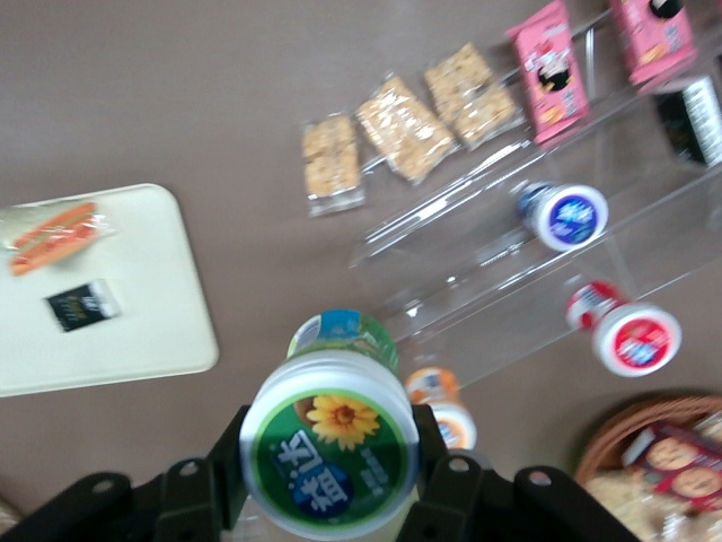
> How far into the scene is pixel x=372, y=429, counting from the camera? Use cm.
12.5 cm
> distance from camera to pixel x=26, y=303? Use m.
0.607 m
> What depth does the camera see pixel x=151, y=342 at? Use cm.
61.2 cm
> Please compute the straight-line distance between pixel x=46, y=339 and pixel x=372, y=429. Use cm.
67.8 cm
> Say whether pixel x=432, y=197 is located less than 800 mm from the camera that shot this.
yes
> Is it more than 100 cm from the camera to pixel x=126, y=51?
no
